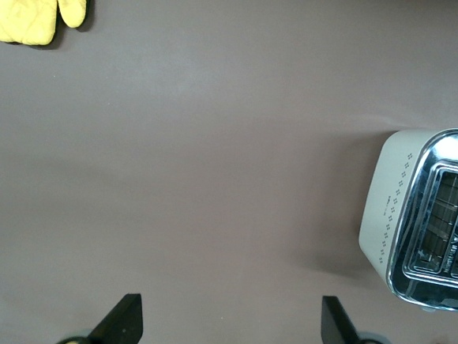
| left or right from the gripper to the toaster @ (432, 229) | right |
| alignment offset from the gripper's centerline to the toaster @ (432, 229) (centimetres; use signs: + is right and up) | (27, -3) |
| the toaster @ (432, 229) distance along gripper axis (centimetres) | 27 |
